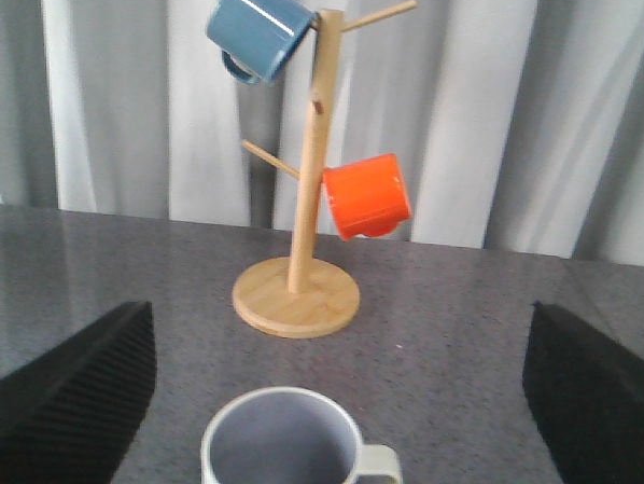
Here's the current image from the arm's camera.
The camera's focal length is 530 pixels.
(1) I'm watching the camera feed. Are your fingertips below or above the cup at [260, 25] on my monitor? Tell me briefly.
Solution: In the shot, the fingertips are below the cup at [260, 25].
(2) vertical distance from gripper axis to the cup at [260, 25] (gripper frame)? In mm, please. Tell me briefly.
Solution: A correction of 62 millimeters up.
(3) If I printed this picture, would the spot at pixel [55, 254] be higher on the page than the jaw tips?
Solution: Yes.
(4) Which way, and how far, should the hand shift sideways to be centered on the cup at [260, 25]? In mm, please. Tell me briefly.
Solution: Probably 69 millimeters to the left.
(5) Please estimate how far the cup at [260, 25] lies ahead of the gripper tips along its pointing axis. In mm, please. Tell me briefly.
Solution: About 345 millimeters along the axis.
